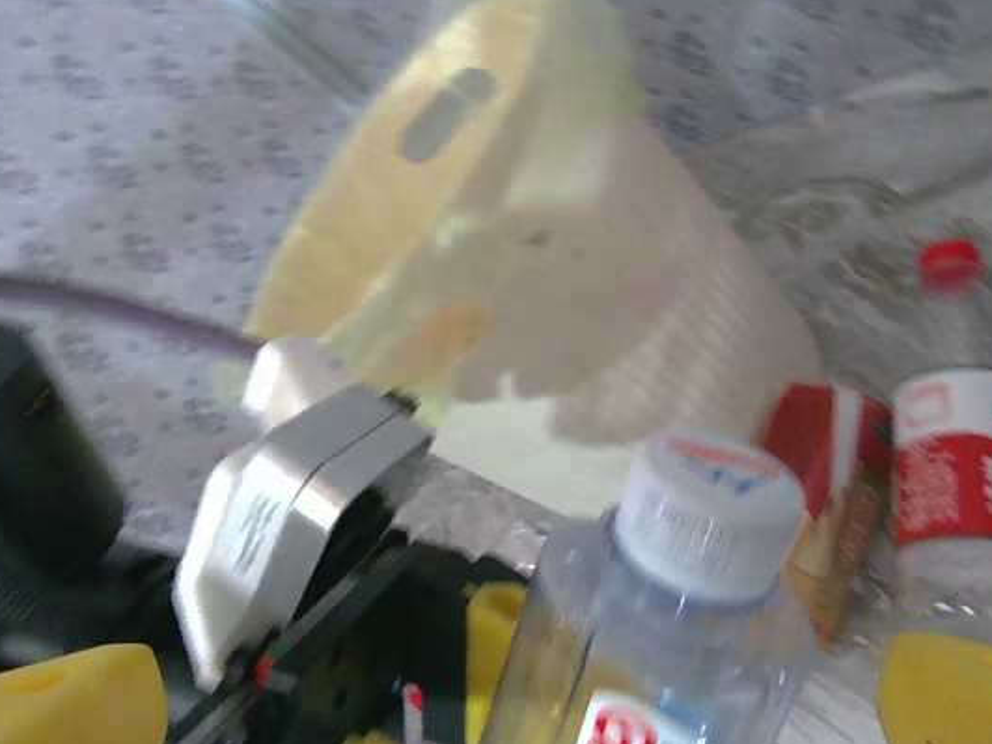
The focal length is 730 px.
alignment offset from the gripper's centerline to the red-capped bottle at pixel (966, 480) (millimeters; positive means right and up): (207, -102)
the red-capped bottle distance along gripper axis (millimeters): 212
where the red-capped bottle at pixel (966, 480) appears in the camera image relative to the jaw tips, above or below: above
